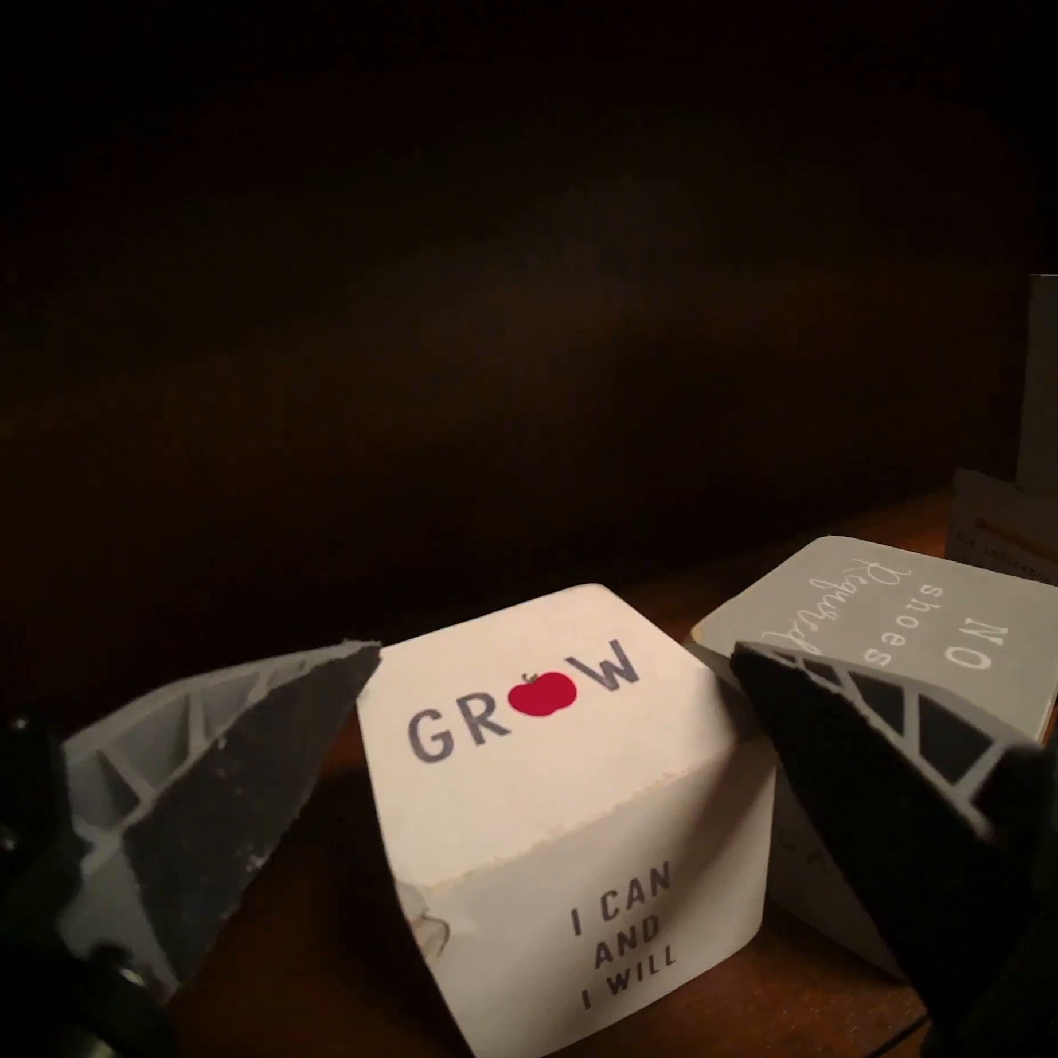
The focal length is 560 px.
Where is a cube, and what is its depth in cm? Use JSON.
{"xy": [570, 777], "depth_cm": 9.8}
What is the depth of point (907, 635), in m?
0.122
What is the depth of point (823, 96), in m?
0.316
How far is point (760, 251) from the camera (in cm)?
33.3
